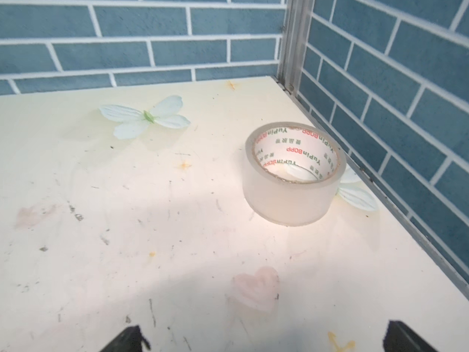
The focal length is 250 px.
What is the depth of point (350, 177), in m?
0.285
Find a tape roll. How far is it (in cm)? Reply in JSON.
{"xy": [287, 149], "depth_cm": 28.0}
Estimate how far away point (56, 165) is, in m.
0.256
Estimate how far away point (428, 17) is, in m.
0.253
